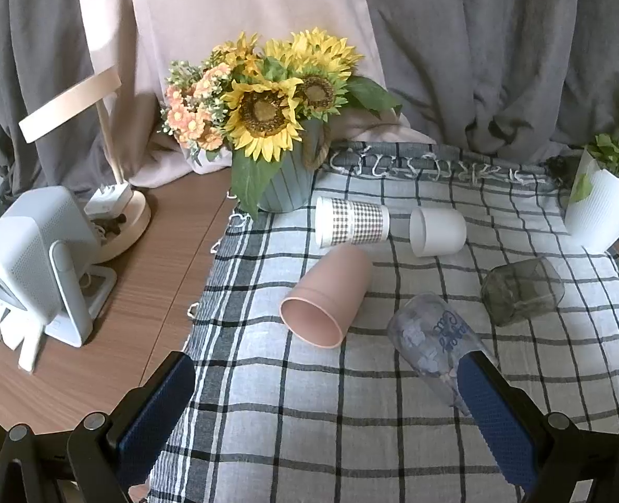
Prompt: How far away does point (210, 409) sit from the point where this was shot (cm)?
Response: As far as I can tell, point (210, 409) is 29.3cm from the camera.

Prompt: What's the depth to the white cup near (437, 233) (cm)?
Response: Seen from the camera, the white cup near (437, 233) lies at a depth of 37.7cm.

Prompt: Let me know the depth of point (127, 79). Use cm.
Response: The camera depth at point (127, 79) is 50.5cm.

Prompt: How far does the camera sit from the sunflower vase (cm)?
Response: Relative to the camera, the sunflower vase sits at a depth of 33.0cm.

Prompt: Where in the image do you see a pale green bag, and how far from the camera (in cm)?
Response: There isn't a pale green bag in this view.

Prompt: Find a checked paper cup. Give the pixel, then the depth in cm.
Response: (351, 222), 40.5cm

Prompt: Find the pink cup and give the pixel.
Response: (327, 295)

